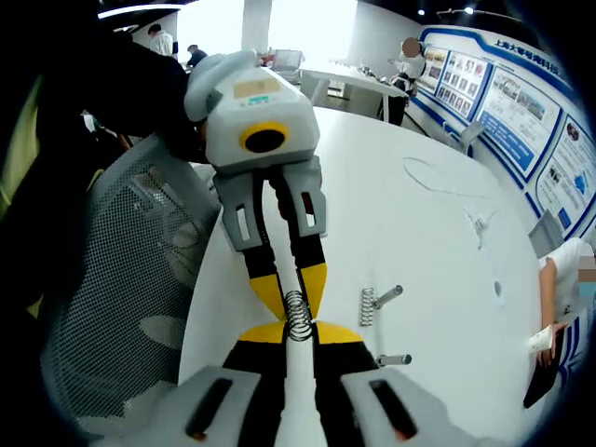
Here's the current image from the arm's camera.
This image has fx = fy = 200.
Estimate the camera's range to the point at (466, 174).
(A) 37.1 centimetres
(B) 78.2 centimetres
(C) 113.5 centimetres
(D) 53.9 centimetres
D
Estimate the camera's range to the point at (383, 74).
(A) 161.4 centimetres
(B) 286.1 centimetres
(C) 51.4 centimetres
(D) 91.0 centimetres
B
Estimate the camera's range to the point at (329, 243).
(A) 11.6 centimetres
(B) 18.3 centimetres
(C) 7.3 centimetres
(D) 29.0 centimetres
D
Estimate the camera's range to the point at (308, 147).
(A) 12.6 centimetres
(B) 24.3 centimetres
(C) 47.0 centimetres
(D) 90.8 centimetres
A
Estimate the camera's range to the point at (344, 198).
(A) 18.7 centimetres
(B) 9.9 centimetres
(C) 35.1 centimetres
C
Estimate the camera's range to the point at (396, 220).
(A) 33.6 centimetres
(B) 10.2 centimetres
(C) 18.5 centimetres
A
